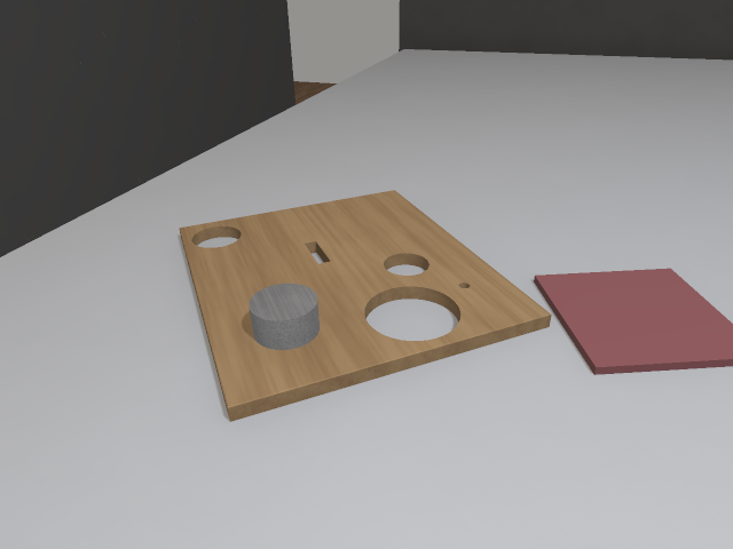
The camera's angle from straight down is 59 deg.
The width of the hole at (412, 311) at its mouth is 2 inches.
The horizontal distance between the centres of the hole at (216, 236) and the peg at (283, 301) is 5 inches.
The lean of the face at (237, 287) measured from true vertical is 90 deg.
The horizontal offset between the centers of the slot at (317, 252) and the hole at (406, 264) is 2 inches.
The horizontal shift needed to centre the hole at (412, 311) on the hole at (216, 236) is 6 inches.
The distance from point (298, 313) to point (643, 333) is 7 inches.
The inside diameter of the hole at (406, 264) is 1 inch.
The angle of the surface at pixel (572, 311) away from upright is 90 deg.
